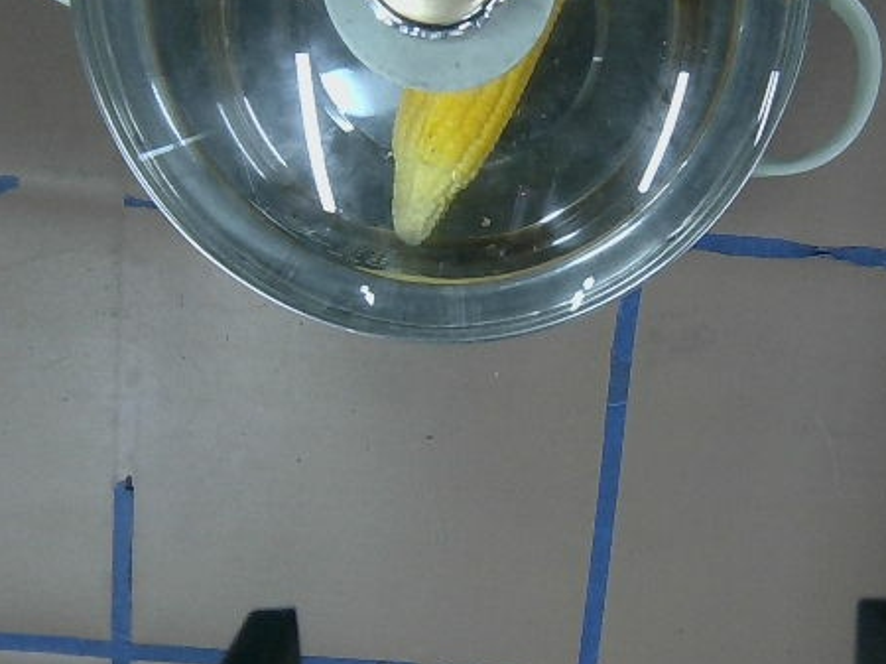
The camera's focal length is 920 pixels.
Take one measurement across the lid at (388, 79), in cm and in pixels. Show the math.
Real size ≈ 23.2 cm
Endpoints: (91, 79), (794, 79)
Apparent size = 794 - 91 = 703 px
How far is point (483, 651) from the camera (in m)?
0.481
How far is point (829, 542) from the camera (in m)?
0.474
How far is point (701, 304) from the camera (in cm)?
45.4
